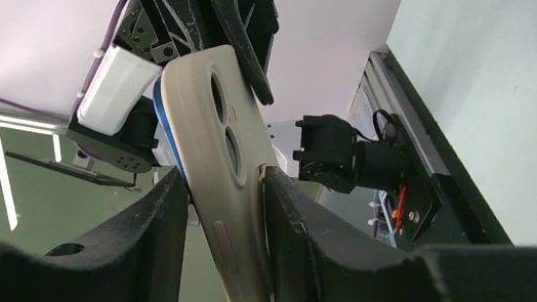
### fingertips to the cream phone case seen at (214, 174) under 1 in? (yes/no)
No.

